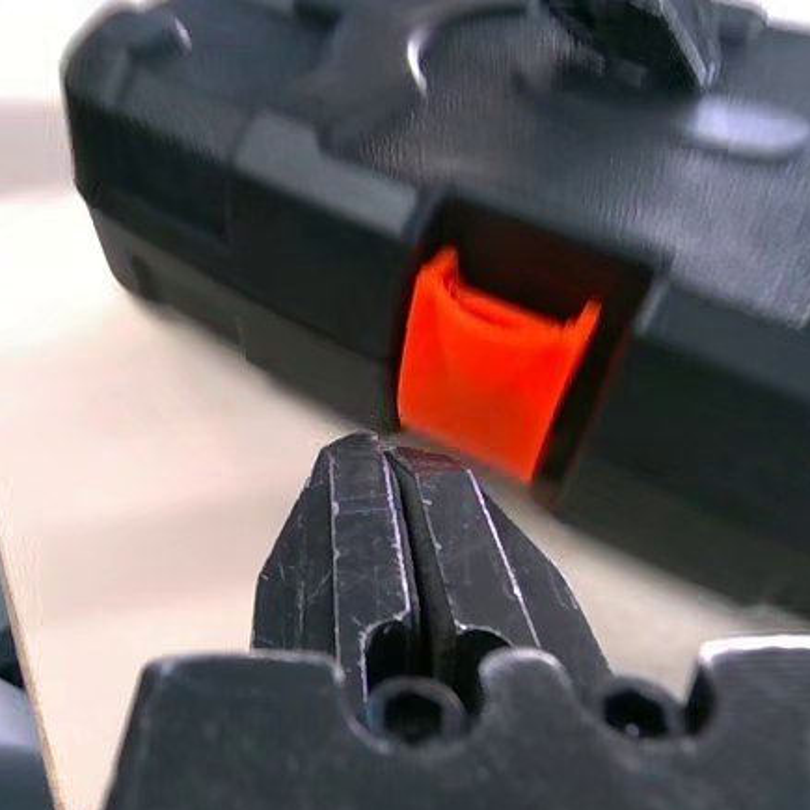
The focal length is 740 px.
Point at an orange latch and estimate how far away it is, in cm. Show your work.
Pixel: (486, 371)
Opposite edges: (408, 329), (565, 393)
Apparent span = sqrt((565 - 408)^2 + (393 - 329)^2) = 170 px
Actual span ≈ 2.9 cm
Depth = focal length * actual span / apparent span = 740 * 2.9 / 170 = 12.6 cm
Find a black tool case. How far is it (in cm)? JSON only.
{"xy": [702, 172], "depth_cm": 13.1}
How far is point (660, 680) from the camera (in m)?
0.125
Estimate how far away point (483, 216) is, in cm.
12.3
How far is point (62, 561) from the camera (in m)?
0.139
